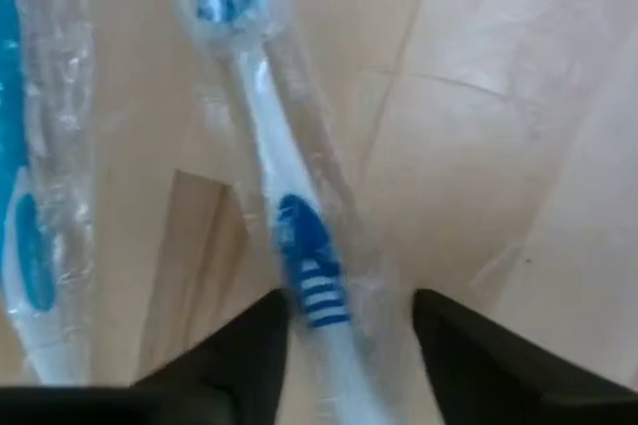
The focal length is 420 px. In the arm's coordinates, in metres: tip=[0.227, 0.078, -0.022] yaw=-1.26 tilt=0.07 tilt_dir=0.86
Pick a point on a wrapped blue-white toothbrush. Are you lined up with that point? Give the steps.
Wrapped blue-white toothbrush: at (294, 244)
Where the gripper would land: (357, 305)
Gap right in the picture ≈ -0.016 m
Gap up in the picture ≈ 0.019 m
Picture right, in the arm's axes = (cos(yaw), sin(yaw)) = (cos(-1.26), sin(-1.26)) = (0.306, -0.952)
Picture up, in the arm's axes = (-sin(yaw), cos(yaw)) = (0.952, 0.306)
Move = gap right * picture right + gap up * picture up = -0.016 * (0.306, -0.952) + 0.019 * (0.952, 0.306) = (0.013, 0.021) m
Goal = tip + move = (0.227, 0.078) + (0.013, 0.021) = (0.240, 0.099) m
Distance to move = sqrt(0.013^2 + 0.021^2) = 0.025 m
Lined up (within 0.02 m)? 0.025 >= 0.02, so no
